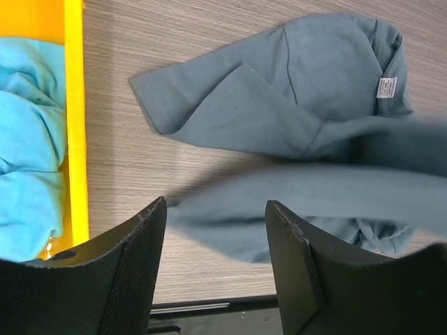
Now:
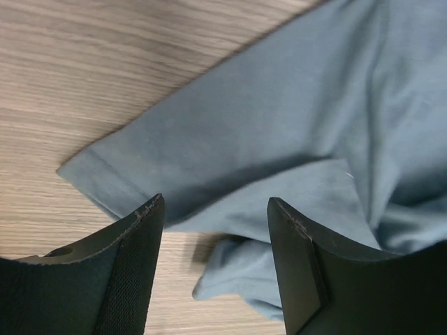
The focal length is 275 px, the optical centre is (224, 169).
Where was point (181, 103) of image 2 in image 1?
[216, 96]
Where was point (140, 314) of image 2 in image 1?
on the gripper
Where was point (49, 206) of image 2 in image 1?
[150, 158]
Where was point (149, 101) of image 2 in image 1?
[202, 95]
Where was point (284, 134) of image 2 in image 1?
[267, 111]
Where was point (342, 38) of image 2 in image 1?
[283, 62]
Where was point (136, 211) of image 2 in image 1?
on the gripper
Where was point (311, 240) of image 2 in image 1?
on the gripper
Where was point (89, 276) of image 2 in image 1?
on the gripper
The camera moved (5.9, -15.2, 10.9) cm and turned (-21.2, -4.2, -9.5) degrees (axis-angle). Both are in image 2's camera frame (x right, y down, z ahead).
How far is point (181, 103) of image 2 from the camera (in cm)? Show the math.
In image 1: (216, 96)
Lens distortion: small
Without the rotation = (216, 96) rotated by (21.2, 4.2, 9.5) degrees = (261, -30)
Shift in y = -30 - 103 = -133 px
Pixels from centre = -30 - 169 = -199 px
Depth = (focal length · move down - pixels from centre · move ahead) / shift = (275 · (-15.2) - (-199) · 10.9) / (-133) = (-4180 - (-2169.1)) / (-133) = -2010.9 / (-133) = 15.1 cm
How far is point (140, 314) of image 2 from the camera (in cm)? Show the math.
In image 1: it moves with the camera, so can't triangulate
Depth ≈ 10.4 cm
